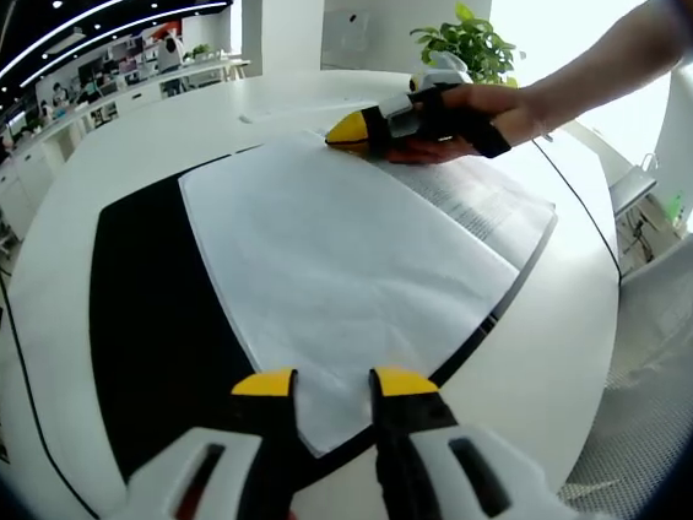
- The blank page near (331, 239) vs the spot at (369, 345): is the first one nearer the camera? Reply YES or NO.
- NO
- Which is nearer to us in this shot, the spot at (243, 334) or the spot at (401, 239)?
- The spot at (243, 334)
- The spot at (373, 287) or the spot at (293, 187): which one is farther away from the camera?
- The spot at (293, 187)
